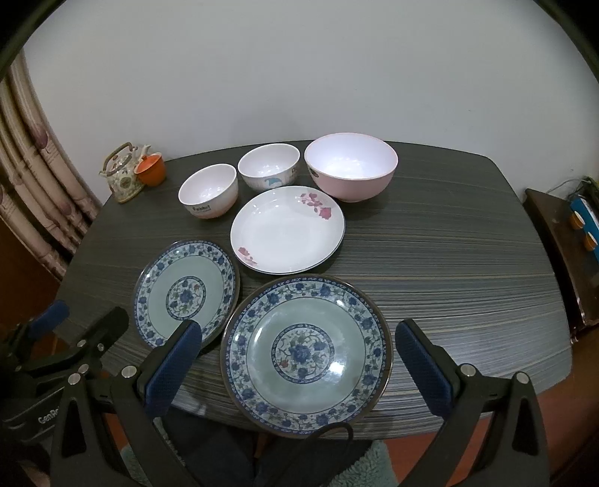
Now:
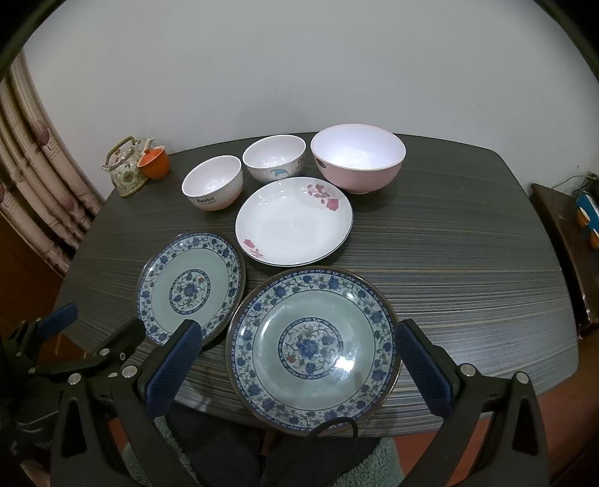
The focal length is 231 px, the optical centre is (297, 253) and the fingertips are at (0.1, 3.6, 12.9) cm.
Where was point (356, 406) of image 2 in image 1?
[347, 409]
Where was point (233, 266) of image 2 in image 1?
[228, 273]
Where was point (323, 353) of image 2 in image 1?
[314, 359]
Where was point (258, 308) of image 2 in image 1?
[252, 315]
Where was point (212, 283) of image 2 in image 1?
[208, 290]
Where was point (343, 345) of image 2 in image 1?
[334, 351]
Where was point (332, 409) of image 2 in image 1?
[323, 413]
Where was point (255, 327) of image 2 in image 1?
[249, 333]
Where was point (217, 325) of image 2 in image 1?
[212, 331]
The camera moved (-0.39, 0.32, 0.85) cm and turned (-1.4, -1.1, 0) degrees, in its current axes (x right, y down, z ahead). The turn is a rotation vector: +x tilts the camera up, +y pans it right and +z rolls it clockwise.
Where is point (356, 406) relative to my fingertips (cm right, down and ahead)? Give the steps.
In image 1: (347, 409)
Lens distortion: too large to triangulate
Depth: about 18.8 cm
Right of the camera: about 5.9 cm
Down from the camera: about 15.3 cm
Offset = (right, down, depth) - fingertips = (5.9, 15.3, 18.8) - (0.1, 3.6, 12.9) = (5.8, 11.7, 5.9) cm
Is that point where the fingertips would close? no
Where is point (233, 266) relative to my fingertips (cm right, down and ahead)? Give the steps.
In image 1: (228, 273)
Lens distortion: small
Corrected for the turn = (228, 273) rotated by (1.4, 1.1, 0) degrees = (233, 267)
Disparity in y = 267 - 266 = 1 px, too small to triangulate
Depth: about 30.7 cm
Right of the camera: about -8.8 cm
Down from the camera: about 1.8 cm
Offset = (right, down, depth) - fingertips = (-8.8, 1.8, 30.7) - (0.1, 3.6, 12.9) = (-8.9, -1.8, 17.8) cm
Is that point where the fingertips would close? no
